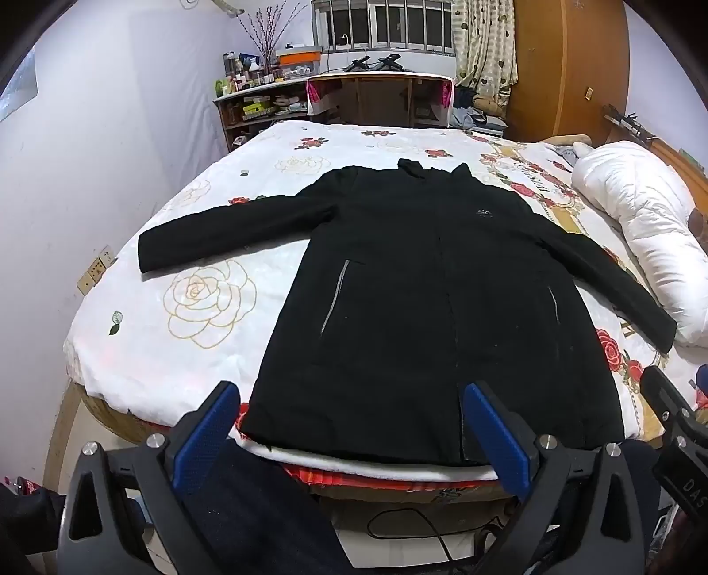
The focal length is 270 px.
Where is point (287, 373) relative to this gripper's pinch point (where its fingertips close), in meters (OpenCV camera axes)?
(-0.074, 0.049, 0.180)

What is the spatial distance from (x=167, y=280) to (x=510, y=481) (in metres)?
0.557

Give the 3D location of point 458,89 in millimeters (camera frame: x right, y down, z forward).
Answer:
(746, -1477, 1322)

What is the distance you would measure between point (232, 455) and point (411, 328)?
0.269 meters

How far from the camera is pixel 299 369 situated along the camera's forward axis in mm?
316

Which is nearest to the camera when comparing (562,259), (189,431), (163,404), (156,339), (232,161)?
(189,431)

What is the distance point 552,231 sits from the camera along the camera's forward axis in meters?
0.471

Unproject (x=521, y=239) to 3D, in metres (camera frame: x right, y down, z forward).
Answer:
(0.349, -0.131, 0.464)

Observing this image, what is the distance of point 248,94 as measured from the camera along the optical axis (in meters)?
1.431

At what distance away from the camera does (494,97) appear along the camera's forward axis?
4.486ft

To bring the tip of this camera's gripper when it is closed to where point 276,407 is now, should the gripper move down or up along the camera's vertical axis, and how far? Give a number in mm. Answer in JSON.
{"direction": "down", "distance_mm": 80}

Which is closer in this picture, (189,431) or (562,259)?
(189,431)

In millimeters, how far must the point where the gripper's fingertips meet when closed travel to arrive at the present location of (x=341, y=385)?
181

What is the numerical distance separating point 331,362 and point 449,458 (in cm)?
17.8

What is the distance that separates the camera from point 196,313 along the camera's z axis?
0.400 meters

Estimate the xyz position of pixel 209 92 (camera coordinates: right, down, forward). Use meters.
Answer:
(-0.977, -1.467, 1.261)

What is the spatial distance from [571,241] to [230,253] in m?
0.736

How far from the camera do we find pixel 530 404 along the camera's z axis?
0.253 metres

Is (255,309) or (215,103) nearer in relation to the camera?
(255,309)

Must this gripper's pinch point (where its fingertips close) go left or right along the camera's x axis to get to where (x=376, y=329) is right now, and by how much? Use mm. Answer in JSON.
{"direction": "right", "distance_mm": 35}

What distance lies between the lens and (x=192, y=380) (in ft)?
1.065

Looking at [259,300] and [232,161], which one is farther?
[232,161]

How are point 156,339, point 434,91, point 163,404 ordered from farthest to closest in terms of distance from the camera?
point 434,91
point 156,339
point 163,404

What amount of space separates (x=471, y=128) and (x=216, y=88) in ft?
5.931

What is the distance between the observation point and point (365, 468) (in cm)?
26.2

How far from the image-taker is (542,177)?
785 millimetres

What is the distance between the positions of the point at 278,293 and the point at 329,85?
172.9 cm
